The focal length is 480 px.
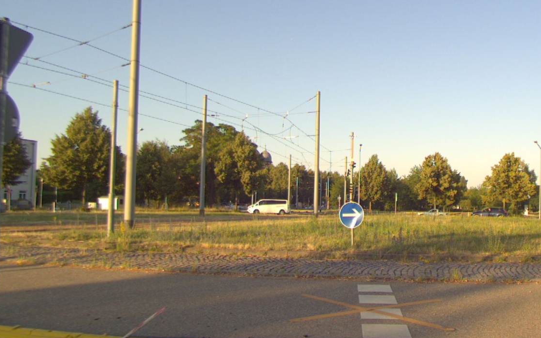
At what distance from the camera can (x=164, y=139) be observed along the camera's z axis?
82376 mm

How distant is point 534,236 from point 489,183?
56.0m

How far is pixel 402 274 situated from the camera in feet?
25.6

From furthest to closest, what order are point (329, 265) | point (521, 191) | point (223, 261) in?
point (521, 191) > point (223, 261) > point (329, 265)

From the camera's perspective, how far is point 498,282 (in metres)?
7.21

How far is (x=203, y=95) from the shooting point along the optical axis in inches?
1452

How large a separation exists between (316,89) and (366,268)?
26.2 m

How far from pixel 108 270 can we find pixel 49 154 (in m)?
57.6

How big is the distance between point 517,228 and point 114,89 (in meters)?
12.8

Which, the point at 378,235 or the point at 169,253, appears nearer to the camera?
the point at 169,253

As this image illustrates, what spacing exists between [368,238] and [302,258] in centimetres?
264

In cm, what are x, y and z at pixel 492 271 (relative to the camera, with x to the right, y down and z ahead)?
(391, 174, 788)

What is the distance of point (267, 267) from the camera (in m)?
8.53

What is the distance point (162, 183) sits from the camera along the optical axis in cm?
6706

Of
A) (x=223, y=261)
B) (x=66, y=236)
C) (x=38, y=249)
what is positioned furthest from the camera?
(x=66, y=236)

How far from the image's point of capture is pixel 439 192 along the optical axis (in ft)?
250

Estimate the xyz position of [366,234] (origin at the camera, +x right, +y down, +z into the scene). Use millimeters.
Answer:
(2585, 1706, 12541)

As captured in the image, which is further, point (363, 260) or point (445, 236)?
point (445, 236)

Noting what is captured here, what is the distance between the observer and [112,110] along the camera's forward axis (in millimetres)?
13425

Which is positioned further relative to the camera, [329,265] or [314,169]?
[314,169]

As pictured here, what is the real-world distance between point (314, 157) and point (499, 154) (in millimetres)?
41917

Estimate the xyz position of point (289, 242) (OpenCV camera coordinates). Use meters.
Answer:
(0.45, 1.63, 11.04)

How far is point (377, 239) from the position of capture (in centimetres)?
1129
